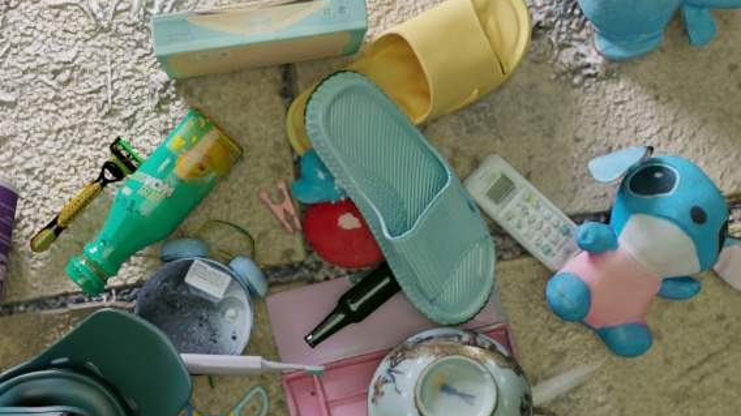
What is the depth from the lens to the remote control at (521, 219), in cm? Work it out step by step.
Edge pixels: (475, 169), (571, 255)
Real size across the line of sight: about 12.7 cm
Apparent size = sqrt((571 - 475)^2 + (255 - 169)^2) = 129 px
Focal length: about 1200 px
Depth = focal length * real size / apparent size = 1200 * 12.7 / 129 = 118.1 cm
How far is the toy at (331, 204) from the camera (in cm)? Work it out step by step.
Edge pixels: (299, 160), (375, 265)
Real size across the line of sight: about 12.7 cm
Apparent size = sqrt((375 - 299)^2 + (265 - 160)^2) = 130 px
Depth = focal length * real size / apparent size = 1200 * 12.7 / 130 = 117.2 cm
